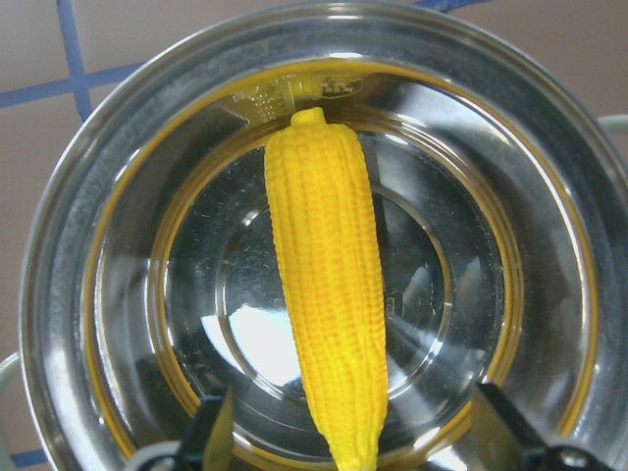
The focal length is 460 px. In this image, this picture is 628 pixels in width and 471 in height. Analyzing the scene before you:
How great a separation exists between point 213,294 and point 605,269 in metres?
0.194

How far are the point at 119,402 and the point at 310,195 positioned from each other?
12.1 cm

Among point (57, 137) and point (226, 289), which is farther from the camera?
point (57, 137)

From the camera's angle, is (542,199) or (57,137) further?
(57,137)

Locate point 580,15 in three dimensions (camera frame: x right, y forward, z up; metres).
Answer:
(0.175, 0.300, 0.147)

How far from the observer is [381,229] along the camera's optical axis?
0.862 feet

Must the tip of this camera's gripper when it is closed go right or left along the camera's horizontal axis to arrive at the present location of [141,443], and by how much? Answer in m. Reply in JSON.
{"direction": "left", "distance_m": 0.085}

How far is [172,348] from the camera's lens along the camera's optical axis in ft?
0.786

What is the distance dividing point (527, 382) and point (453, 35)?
0.156 meters

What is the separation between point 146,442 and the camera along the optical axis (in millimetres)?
192

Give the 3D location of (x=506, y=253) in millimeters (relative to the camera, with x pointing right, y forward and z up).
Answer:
(97, 232, -8)

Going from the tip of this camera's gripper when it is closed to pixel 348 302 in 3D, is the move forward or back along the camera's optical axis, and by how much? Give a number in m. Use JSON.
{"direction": "forward", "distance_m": 0.048}

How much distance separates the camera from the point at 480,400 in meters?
0.149

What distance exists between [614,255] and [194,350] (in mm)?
205

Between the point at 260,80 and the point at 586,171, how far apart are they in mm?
133

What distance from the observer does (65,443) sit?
0.171 metres

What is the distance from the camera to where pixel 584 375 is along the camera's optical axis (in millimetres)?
181

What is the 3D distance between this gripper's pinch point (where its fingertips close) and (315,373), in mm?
58

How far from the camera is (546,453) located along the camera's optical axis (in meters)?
0.111

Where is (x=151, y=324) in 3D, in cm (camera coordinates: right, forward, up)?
(-8.3, 23.0, -4.4)

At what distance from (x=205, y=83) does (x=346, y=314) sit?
0.116 m

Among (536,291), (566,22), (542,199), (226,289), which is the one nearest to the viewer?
(542,199)

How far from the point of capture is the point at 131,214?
203 mm

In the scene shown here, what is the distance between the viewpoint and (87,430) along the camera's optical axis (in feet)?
0.577

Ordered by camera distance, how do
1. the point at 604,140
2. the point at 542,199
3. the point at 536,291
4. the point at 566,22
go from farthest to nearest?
the point at 566,22 > the point at 536,291 > the point at 542,199 > the point at 604,140

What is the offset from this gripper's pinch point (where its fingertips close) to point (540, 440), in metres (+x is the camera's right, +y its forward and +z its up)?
(0.044, -0.047, 0.007)

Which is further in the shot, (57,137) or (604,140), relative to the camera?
(57,137)
